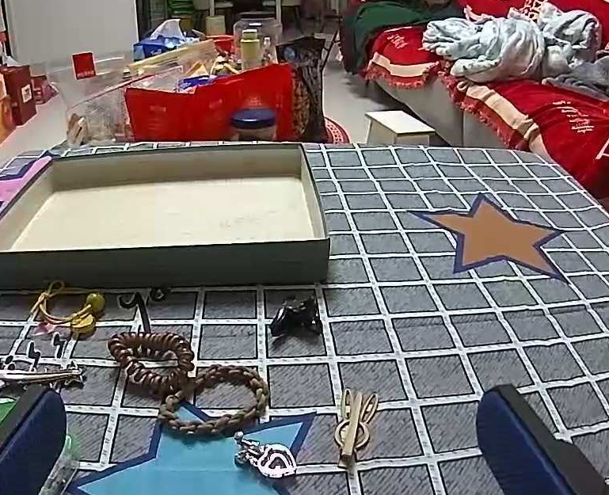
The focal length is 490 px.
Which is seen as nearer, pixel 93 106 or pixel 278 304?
pixel 278 304

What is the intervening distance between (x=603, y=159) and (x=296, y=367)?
896 mm

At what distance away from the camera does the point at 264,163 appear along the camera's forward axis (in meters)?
0.524

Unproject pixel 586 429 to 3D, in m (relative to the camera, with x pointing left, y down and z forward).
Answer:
(-0.171, 0.107, 0.242)

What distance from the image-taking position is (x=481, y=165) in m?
0.577

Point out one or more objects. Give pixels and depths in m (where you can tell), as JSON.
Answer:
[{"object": "brown bead bracelet", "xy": [150, 354]}, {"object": "braided ring", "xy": [215, 401]}, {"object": "silver clip", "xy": [28, 373], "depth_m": 0.268}, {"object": "silver pendant", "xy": [271, 457], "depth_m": 0.231}, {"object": "yellow hair tie", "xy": [67, 306]}, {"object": "shallow grey-green tray", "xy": [155, 257], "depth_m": 0.340}]

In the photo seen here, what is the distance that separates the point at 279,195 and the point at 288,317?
20.2cm

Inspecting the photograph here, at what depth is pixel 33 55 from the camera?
4.136m

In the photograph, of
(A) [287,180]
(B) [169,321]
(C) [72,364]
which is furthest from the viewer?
(A) [287,180]

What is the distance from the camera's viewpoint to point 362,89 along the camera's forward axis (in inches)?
122.91

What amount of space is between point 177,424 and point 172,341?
54 mm

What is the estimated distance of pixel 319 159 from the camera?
577mm

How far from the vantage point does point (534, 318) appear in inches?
13.04

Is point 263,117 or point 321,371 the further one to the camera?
point 263,117

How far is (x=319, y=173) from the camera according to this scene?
0.546 m

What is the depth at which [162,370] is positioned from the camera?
28.2 centimetres

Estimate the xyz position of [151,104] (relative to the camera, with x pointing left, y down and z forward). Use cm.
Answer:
(29.3, -28.0, 88.5)

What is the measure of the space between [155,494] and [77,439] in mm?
59
